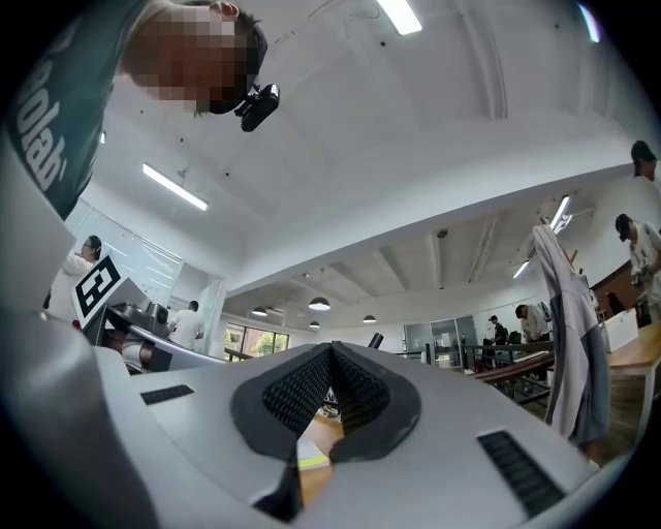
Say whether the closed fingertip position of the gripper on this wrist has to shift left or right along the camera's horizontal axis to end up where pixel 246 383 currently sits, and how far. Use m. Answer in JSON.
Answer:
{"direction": "left", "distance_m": 0.028}

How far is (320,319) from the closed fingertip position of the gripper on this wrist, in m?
6.003

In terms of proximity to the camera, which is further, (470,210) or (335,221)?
(335,221)

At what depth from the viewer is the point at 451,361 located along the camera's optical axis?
3.588 metres

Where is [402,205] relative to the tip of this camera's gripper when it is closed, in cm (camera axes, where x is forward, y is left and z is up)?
(119.4, -65.8, 58.5)

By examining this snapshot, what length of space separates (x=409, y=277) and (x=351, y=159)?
11.923ft

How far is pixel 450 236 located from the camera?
2728 mm

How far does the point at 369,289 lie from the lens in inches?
195.72

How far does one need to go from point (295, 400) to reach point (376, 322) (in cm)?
573.0

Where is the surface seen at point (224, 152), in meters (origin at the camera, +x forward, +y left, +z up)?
(1.888, 1.687, 1.769)

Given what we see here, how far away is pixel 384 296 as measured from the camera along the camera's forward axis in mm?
5401

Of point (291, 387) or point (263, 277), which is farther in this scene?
point (263, 277)

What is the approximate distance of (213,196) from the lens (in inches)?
96.71

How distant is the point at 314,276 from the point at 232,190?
288.5 centimetres

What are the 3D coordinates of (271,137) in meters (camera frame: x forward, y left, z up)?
(1.802, 0.853, 1.800)

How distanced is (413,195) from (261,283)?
244.4 cm

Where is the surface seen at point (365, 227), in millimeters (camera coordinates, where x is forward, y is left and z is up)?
(1453, -328, 342)

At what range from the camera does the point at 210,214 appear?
273.1cm

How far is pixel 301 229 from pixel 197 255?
7.554ft

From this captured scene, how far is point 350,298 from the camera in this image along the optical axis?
557.7 centimetres

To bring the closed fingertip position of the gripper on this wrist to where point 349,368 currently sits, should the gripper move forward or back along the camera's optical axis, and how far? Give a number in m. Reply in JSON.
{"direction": "back", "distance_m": 0.027}

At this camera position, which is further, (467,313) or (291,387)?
(467,313)

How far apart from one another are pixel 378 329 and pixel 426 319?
1.615 metres

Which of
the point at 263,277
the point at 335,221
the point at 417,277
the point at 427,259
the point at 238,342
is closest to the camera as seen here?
the point at 335,221

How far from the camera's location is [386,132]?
165.2 cm

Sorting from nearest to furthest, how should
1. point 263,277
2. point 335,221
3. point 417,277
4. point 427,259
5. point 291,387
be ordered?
point 291,387 → point 335,221 → point 263,277 → point 427,259 → point 417,277

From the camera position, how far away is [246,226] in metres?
3.165
